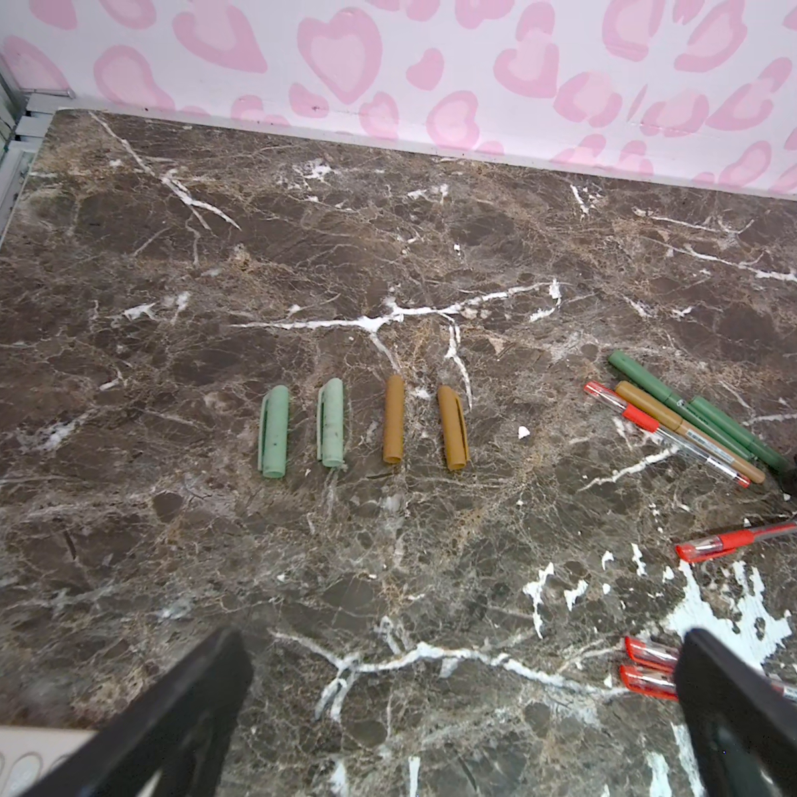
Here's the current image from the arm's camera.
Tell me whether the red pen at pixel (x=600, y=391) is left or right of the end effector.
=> Looks like right.
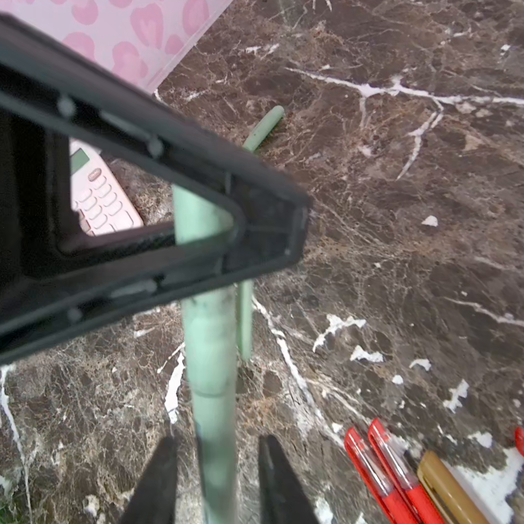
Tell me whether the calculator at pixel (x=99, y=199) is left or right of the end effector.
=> Looks like left.
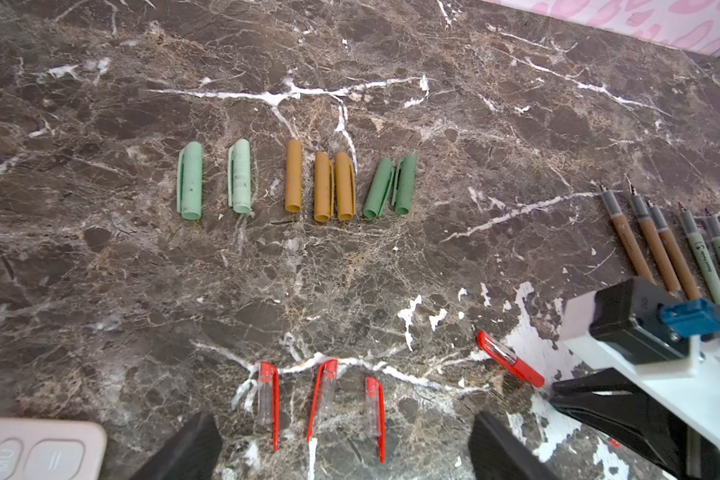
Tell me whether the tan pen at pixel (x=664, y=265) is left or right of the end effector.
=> Looks like right.
